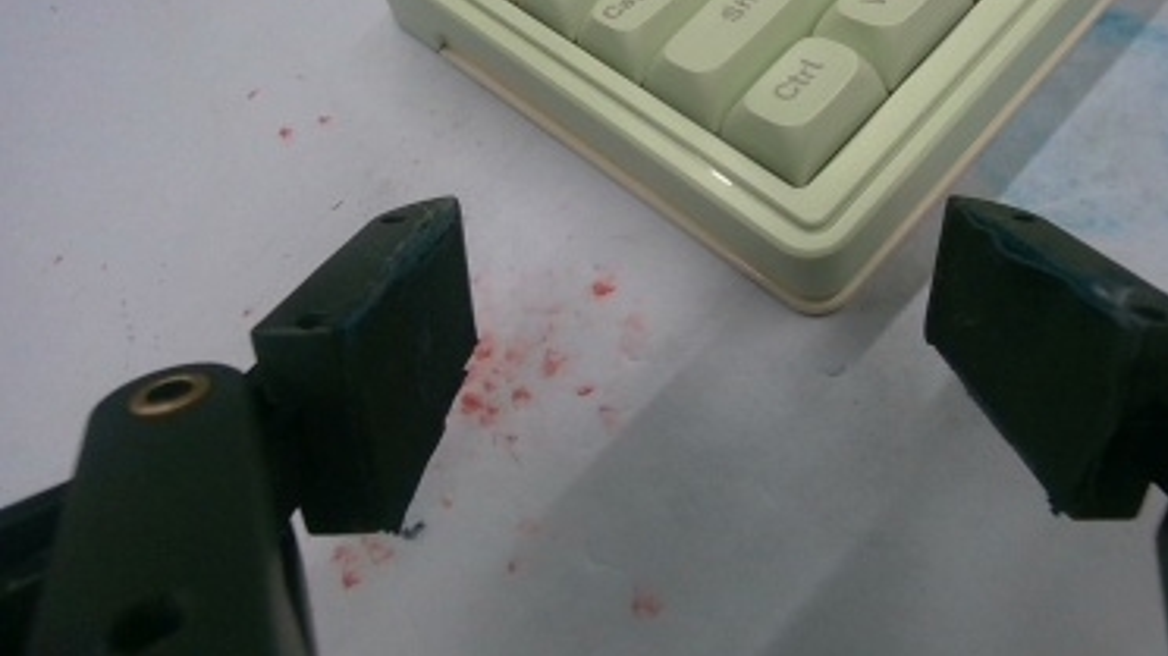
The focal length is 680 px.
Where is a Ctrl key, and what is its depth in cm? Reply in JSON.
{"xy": [814, 95], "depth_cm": 10.7}
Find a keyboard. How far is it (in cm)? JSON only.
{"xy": [780, 58], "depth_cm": 11.7}
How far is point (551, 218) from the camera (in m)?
0.15
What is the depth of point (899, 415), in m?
0.11
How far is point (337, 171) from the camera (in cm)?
17.1
